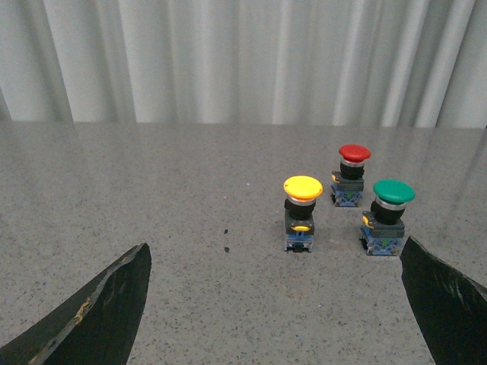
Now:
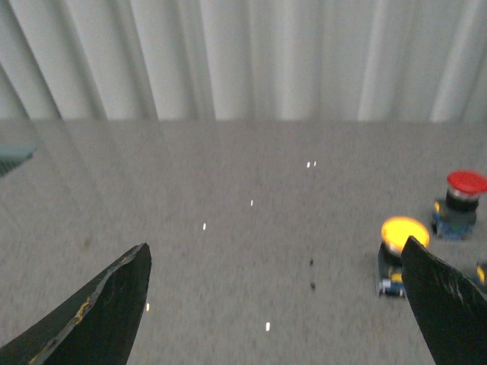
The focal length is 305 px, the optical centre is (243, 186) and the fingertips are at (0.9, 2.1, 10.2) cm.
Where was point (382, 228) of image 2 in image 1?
[285, 184]
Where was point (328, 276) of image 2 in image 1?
[241, 240]
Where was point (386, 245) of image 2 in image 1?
[288, 199]
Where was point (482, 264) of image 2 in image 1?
[365, 213]
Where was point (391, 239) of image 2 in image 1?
[293, 192]
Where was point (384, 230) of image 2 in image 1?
[286, 185]
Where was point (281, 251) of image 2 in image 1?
[197, 224]
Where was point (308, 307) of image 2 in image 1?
[221, 266]
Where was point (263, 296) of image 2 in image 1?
[178, 261]
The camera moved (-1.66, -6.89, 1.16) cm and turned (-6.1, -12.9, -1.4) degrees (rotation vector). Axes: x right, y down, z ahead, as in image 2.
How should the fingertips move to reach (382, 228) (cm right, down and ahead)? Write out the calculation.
Match in image 1: (285, 184)
Lens distortion: small
Corrected for the turn = (285, 184) rotated by (6.1, 12.9, 1.4) degrees = (360, 152)
Disparity in y = 152 - 228 = -76 px
Pixels from centre = 152 - 186 = -34 px
Depth = (focal length × move down - pixels from centre × move ahead) / disparity = (305 × (-6.89) - (-34) × 1.16) / (-76) = (-2101.45 - (-39.44)) / (-76) = -2062.01 / (-76) = 27.1 cm
Right of the camera ≈ 12.5 cm
Down from the camera ≈ 3.8 cm
From the fingertips = (right, down, depth) - fingertips = (12.5, 3.8, 27.1) - (0.9, 2.1, 10.2) = (11.6, 1.7, 16.9) cm
Between the fingers? no
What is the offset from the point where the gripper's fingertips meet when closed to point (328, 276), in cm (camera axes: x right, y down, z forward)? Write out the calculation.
Match in image 1: (241, 240)
Lens distortion: small
Corrected for the turn = (241, 240) rotated by (6.1, 12.9, 1.4) degrees = (309, 209)
Disparity in y = 209 - 276 = -67 px
Pixels from centre = 209 - 186 = 23 px
Depth = (focal length × move down - pixels from centre × move ahead) / disparity = (305 × (-6.89) - 23 × 1.16) / (-67) = (-2101.45 - 26.68) / (-67) = -2128.13 / (-67) = 31.8 cm
Right of the camera = (x - centre x) × depth / focal length = (328 - 243) × 31.8 / 305 = 8.9 cm
Down from the camera = (y - centre y) × depth / focal length = (276 - 186) × 31.8 / 305 = 9.4 cm
From the fingertips = (right, down, depth) - fingertips = (8.9, 9.4, 31.8) - (0.9, 2.1, 10.2) = (8.0, 7.3, 21.6) cm
Between the fingers? no
